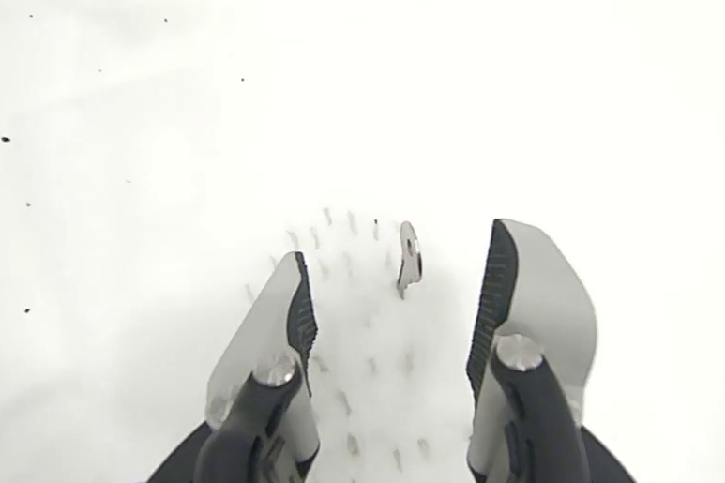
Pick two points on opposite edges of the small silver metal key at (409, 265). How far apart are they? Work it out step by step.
Real size ≈ 2.2 cm
Edges: (408, 287), (412, 226)
Size in pixels = √((412 − 408)² + (287 − 226)²) = 61 px
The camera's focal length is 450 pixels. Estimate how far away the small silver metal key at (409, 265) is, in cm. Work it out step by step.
Depth = focal length × real size ÷ size in pixels = 450 × 2.2 ÷ 61 = 16.2 cm
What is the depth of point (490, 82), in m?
0.177
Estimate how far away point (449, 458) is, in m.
0.153
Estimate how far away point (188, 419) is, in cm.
14.5
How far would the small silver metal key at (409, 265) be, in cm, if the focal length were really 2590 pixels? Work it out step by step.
Depth = focal length × real size ÷ size in pixels = 2590 × 2.2 ÷ 61 = 93.4 cm
